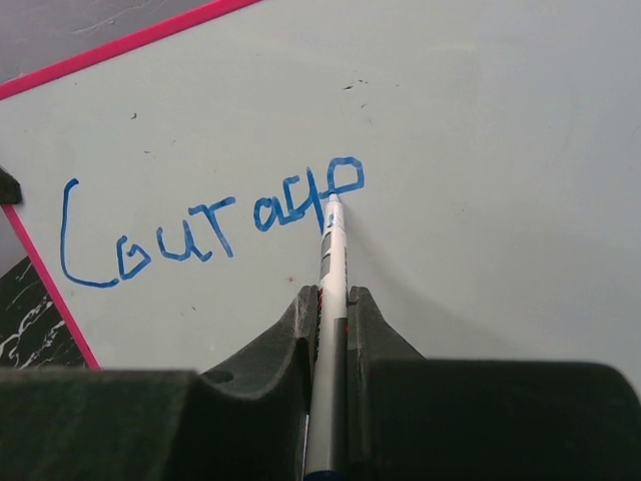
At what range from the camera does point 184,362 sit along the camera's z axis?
0.252m

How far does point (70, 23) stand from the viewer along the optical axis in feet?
1.735

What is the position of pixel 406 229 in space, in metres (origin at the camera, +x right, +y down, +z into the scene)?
(0.038, -0.005, 0.190)

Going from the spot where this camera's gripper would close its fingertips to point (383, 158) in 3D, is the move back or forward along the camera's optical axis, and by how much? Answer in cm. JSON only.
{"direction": "forward", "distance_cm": 3.3}

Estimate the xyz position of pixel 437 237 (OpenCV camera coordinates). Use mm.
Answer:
(52, -1, 188)

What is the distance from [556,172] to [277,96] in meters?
0.118

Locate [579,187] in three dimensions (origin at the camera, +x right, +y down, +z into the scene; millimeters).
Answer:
(104, -21, 165)

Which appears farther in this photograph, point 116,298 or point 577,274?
point 116,298

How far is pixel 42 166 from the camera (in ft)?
0.752

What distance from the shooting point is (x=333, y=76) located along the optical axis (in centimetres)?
17.7

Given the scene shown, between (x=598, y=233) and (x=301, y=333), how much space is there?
140mm

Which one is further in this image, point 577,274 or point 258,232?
point 258,232

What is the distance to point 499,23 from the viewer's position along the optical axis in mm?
154

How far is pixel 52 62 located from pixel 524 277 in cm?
57.2

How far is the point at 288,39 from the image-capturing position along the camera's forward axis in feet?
0.580

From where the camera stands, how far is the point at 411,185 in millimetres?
183

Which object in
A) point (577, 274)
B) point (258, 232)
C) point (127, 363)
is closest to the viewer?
point (577, 274)

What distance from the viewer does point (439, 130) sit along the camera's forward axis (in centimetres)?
17.2

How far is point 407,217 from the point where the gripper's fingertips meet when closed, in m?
0.059

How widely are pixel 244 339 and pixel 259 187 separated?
85 mm

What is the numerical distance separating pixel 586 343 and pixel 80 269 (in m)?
0.260

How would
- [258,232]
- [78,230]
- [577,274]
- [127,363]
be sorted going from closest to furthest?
1. [577,274]
2. [258,232]
3. [78,230]
4. [127,363]

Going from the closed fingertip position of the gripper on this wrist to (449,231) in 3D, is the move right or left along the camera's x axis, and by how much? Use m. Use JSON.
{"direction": "right", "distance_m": 0.051}

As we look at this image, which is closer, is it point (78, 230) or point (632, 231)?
point (632, 231)

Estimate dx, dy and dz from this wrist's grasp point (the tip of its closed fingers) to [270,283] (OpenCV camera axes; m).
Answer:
(-0.029, 0.002, 0.069)

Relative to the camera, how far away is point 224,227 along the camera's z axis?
0.704ft

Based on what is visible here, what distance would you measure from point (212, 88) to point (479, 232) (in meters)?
0.131
